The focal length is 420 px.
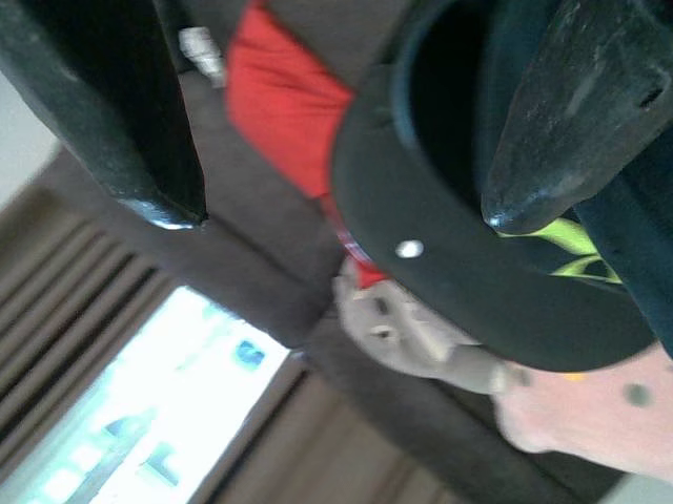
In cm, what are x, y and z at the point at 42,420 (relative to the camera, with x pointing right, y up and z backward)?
(-85.9, -47.9, -121.8)

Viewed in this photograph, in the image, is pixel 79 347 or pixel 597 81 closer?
pixel 597 81

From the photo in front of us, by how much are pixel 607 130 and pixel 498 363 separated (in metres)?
0.890

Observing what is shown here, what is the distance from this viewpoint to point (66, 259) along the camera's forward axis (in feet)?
4.297

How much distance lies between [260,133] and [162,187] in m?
0.916

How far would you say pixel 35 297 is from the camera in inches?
50.24

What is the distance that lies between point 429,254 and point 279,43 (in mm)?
513

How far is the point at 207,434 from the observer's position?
127.1 centimetres

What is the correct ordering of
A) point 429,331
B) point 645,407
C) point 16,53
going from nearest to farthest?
1. point 16,53
2. point 645,407
3. point 429,331

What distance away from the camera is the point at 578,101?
6.4 cm

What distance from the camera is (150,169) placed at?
7.2 cm

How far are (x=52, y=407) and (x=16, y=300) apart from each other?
1.127 ft

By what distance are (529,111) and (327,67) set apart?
0.758 m

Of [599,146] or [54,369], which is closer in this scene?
[599,146]

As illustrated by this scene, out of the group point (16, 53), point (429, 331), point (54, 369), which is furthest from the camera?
point (54, 369)

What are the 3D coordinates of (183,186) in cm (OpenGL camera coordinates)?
(-3.1, 1.4, -8.4)

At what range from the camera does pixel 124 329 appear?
1292 mm

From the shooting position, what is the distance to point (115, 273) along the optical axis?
4.341 ft

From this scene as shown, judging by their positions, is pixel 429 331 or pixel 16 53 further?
pixel 429 331

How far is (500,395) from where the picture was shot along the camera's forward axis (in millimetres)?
906

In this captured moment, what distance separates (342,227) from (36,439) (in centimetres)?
125.6

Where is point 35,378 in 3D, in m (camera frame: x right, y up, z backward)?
(-0.893, -0.361, -1.235)

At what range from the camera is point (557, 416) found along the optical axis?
0.824 meters
